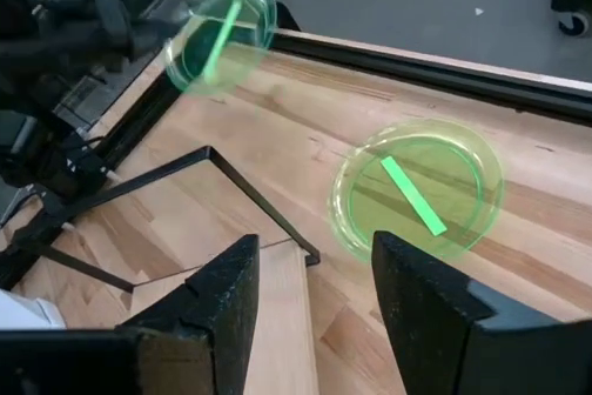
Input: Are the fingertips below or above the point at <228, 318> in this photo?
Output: above
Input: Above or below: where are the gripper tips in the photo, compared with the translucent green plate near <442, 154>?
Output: below
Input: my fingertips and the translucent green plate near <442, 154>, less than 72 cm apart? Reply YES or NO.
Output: YES
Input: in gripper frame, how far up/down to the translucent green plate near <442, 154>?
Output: 4.6 cm down
